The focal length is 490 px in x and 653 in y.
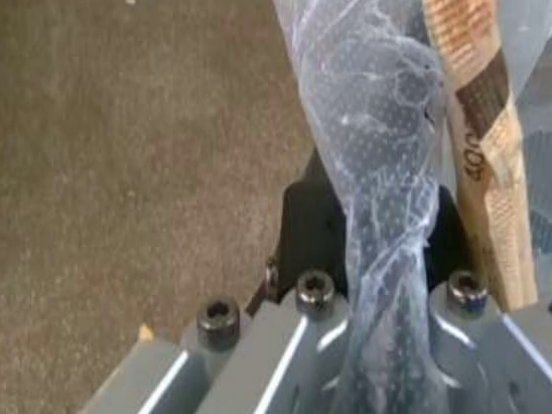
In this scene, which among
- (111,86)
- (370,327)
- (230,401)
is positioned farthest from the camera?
(111,86)

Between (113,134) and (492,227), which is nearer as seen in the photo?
(492,227)

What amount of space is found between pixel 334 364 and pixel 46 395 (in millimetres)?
351

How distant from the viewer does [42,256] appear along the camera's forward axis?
0.43 meters

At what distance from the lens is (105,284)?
0.43 m

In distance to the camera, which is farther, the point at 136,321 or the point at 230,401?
the point at 136,321

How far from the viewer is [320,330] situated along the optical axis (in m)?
0.09

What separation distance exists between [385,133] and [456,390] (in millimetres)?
43

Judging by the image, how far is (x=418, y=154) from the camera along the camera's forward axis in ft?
0.34

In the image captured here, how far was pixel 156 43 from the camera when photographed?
576 millimetres

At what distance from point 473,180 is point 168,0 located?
0.58m

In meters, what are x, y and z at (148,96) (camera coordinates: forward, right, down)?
(0.537, -0.138, -0.090)

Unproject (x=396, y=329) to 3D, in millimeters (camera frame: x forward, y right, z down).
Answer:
(96, 24, 18)

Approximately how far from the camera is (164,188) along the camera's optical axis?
19.32 inches

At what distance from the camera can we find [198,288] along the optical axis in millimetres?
454

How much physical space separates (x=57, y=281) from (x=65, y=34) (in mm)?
231

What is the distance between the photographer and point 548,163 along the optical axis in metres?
0.18

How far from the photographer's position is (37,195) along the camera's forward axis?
1.487 feet

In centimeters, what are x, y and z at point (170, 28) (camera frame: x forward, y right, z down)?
(59.2, -12.7, -16.3)

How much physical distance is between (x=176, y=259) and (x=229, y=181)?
9.0 cm

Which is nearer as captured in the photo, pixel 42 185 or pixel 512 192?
pixel 512 192

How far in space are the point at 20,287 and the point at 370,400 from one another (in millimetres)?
392

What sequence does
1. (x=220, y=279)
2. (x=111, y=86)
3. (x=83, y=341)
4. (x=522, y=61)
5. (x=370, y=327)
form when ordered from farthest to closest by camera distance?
1. (x=111, y=86)
2. (x=220, y=279)
3. (x=83, y=341)
4. (x=522, y=61)
5. (x=370, y=327)
